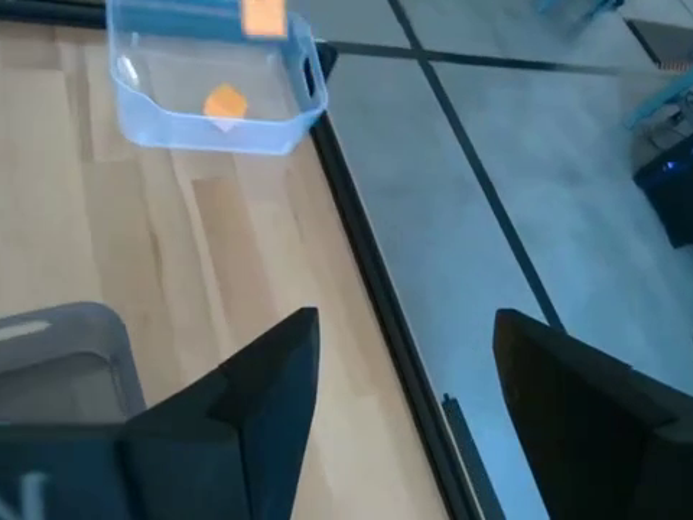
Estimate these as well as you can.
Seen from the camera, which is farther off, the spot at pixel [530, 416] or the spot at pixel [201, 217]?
the spot at pixel [201, 217]
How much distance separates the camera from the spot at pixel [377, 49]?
2.07 meters
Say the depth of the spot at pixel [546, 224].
2.05 meters
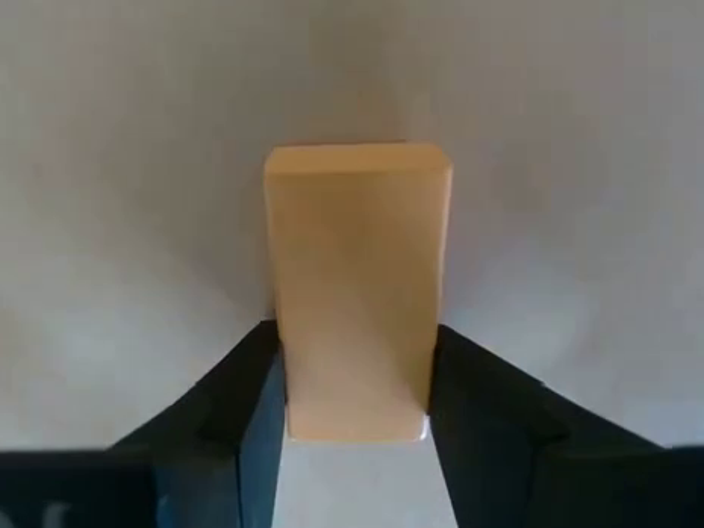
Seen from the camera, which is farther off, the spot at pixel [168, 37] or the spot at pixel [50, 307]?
the spot at pixel [50, 307]
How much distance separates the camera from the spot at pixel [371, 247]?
0.08 meters
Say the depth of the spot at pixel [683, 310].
0.12 meters
